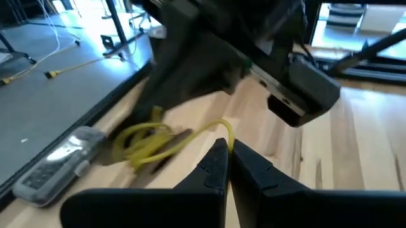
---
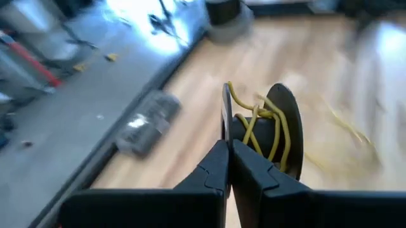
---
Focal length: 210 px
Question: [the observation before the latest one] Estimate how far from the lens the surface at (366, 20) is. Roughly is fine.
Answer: 2.4 meters or so.

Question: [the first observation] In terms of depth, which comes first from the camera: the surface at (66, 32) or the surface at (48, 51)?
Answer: Looks like the surface at (48, 51).

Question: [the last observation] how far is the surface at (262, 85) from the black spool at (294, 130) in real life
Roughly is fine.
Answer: Around 0.4 meters.

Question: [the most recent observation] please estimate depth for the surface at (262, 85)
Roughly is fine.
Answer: Close to 0.5 meters.

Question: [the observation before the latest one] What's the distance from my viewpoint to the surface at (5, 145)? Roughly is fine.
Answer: It's roughly 1.6 meters from the lens.

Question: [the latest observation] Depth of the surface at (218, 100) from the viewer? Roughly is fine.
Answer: It's 0.5 meters away.

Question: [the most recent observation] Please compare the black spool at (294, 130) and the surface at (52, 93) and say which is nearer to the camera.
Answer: The black spool at (294, 130), by the look of it.

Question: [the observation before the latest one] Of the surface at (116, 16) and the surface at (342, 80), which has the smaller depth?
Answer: The surface at (342, 80) is closer to the camera.

